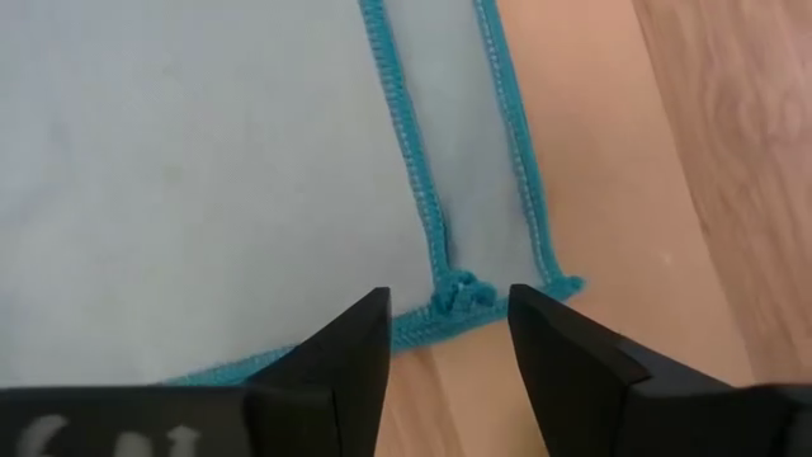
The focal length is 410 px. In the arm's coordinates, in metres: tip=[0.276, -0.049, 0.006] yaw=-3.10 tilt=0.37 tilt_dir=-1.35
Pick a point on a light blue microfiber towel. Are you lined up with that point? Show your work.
Light blue microfiber towel: pixel (235, 133)
Spot straight below the gripper: (446, 297)
Error right in the image ≈ -0.064 m
Error up in the image ≈ 0.050 m
Image right, in the arm's axes = (cos(yaw), sin(yaw)) = (cos(-3.10), sin(-3.10)) = (-0.999, -0.042)
Image up, in the arm's axes = (-sin(yaw), cos(yaw)) = (0.042, -0.999)
Move = error right × image right + error up × image up = -0.064 × (-0.999, -0.042) + 0.050 × (0.042, -0.999) = (0.066, -0.047) m
Target = tip + move = (0.276, -0.049) + (0.066, -0.047) = (0.342, -0.096) m
Distance to move = √(0.066² + (-0.047)²) = 0.081 m
Lined up (within 0.02 m)? 0.081 ≥ 0.02, so no
